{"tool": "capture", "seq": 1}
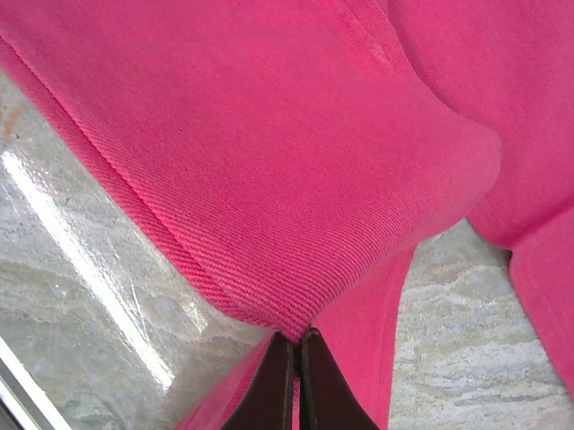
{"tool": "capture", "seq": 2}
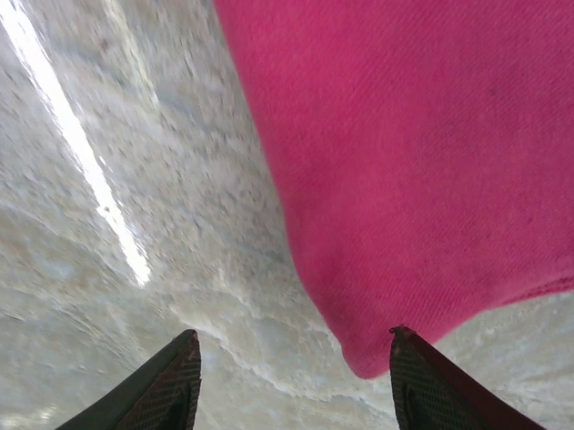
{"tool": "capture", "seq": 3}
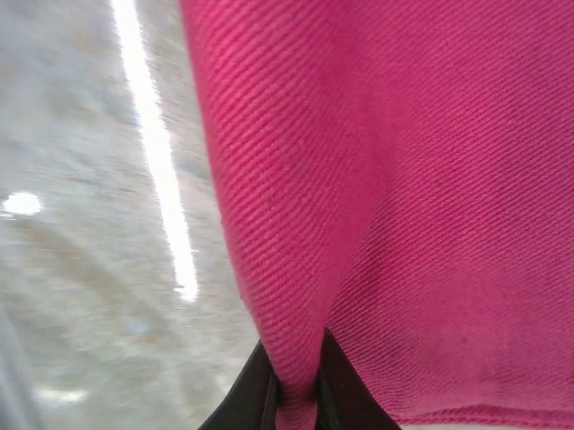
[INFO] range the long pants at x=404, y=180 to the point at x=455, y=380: 7.5 centimeters
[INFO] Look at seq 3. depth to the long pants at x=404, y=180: 11.0 centimeters
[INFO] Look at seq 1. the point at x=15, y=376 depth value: 27.0 centimeters
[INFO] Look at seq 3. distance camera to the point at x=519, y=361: 12.4 centimeters
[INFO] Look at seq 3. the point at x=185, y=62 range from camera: 10.6 centimeters
